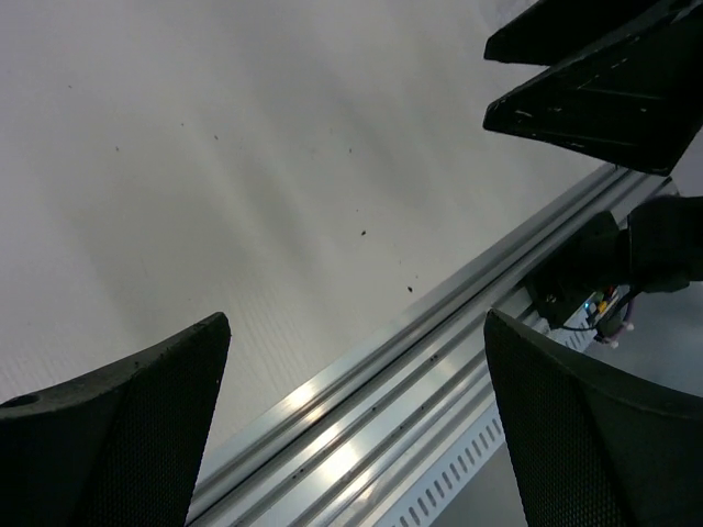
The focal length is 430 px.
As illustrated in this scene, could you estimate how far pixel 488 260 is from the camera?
18.30 inches

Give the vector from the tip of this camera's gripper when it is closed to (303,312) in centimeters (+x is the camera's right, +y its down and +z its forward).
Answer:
(-4.3, 2.0, 20.5)

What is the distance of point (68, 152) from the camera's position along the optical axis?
292 mm

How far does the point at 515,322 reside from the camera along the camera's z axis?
12.9cm

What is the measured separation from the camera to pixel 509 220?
0.488 m

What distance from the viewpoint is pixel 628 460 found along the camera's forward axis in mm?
69

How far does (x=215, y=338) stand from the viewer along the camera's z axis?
0.440ft

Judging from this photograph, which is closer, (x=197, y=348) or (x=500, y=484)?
(x=197, y=348)

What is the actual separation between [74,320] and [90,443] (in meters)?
0.249

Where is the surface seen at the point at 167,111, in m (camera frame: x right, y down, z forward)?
(-0.146, -0.118, 0.328)

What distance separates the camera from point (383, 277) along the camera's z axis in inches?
15.60

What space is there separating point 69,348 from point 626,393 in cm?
30.8

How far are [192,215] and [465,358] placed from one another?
0.933 feet

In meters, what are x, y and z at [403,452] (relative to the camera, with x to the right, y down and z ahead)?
(0.040, 0.165, 0.376)

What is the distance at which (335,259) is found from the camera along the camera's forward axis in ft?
1.231

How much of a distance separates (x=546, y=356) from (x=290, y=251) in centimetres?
27.7

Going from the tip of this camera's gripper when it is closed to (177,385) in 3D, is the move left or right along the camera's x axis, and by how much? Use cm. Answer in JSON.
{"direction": "left", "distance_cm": 4.3}

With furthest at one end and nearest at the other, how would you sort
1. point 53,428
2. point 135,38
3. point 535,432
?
point 135,38, point 535,432, point 53,428

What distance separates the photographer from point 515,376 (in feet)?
0.385

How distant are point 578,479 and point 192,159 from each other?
0.325 m

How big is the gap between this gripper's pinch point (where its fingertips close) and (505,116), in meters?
0.118

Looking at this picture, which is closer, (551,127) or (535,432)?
(535,432)

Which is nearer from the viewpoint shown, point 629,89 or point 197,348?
point 197,348

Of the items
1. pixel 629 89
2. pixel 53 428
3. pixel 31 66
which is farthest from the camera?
pixel 31 66

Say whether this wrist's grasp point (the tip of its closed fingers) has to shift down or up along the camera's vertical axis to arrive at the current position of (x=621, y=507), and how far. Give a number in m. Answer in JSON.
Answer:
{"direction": "down", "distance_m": 0.023}

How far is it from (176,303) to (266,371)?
84 mm

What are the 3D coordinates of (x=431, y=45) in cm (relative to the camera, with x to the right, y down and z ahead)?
(8.1, -24.4, 47.4)
